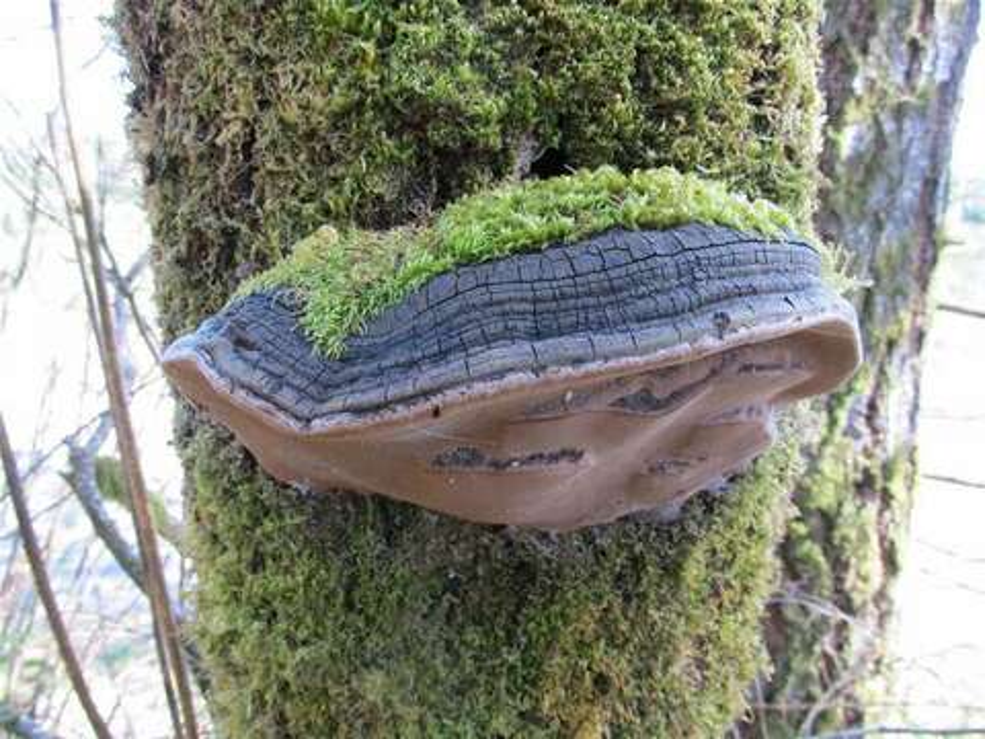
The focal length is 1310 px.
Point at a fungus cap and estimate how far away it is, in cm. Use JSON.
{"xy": [540, 378], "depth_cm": 46.3}
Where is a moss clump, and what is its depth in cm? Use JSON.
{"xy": [495, 232], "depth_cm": 50.9}
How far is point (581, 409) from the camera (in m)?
0.496
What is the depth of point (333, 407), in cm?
48.8
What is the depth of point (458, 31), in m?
0.579
